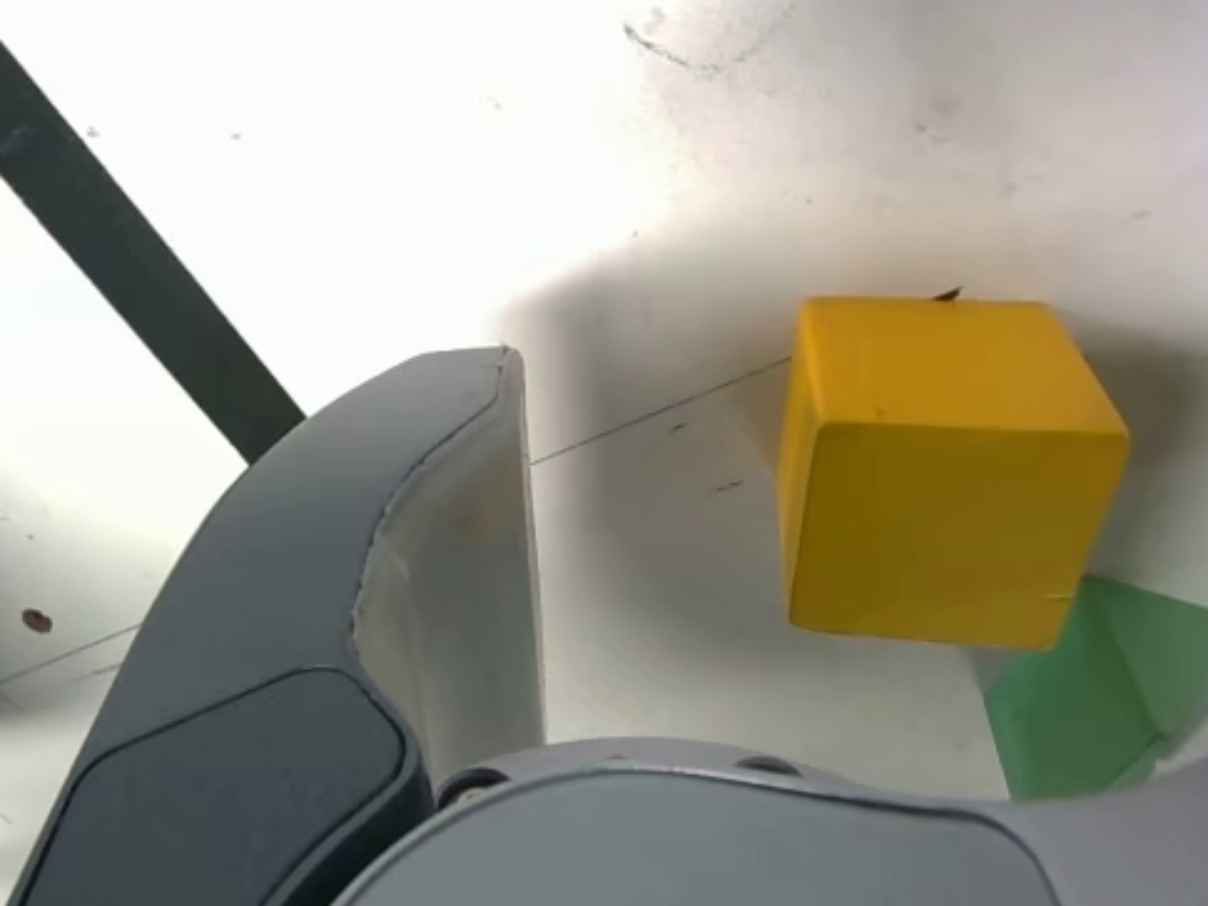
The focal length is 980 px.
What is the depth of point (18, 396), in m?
0.210
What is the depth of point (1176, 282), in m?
0.153
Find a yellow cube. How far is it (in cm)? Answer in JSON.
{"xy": [952, 464], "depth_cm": 12.9}
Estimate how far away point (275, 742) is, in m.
0.070
